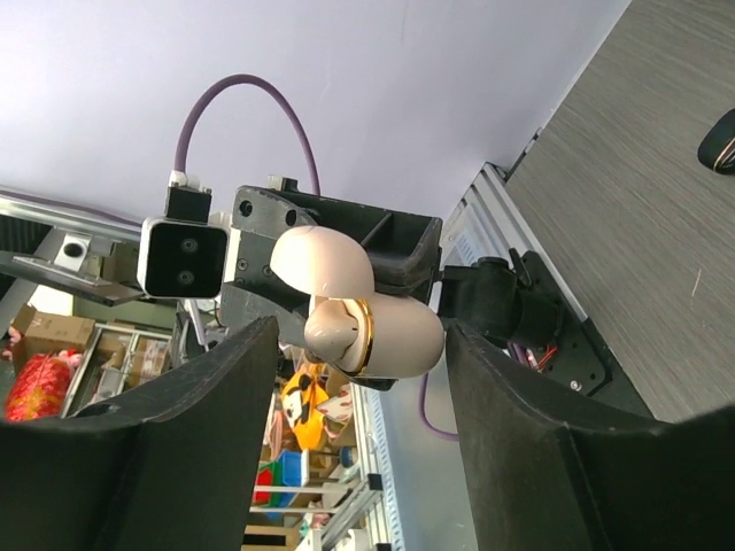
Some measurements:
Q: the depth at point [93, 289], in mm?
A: 581 mm.
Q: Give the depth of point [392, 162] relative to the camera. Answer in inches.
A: 27.4 in.
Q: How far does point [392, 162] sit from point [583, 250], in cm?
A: 32.0 cm.
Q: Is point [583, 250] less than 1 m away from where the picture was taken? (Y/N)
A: Y.
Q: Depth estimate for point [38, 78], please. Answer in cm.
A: 55.8 cm.
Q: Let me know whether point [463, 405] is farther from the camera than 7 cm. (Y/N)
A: Y.
